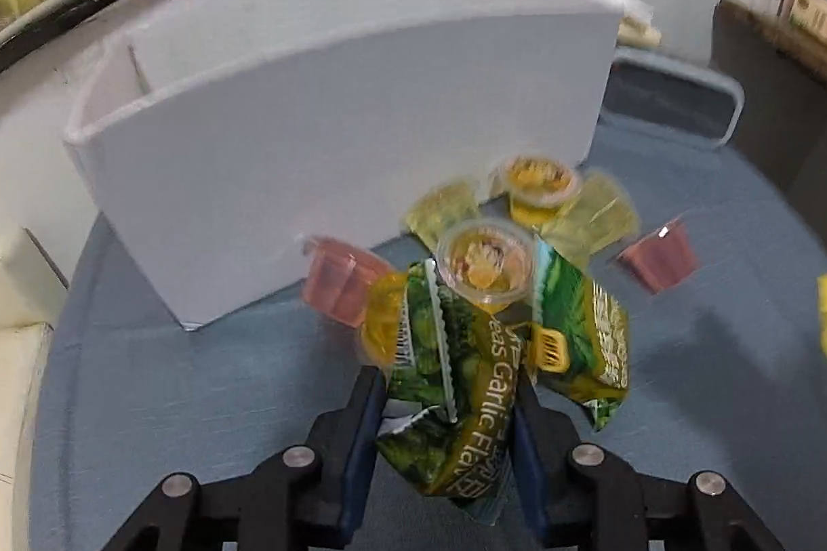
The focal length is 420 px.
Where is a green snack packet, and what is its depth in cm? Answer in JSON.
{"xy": [445, 425], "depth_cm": 9.8}
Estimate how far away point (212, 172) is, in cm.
14.1
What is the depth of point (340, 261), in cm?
17.9
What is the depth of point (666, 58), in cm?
27.9
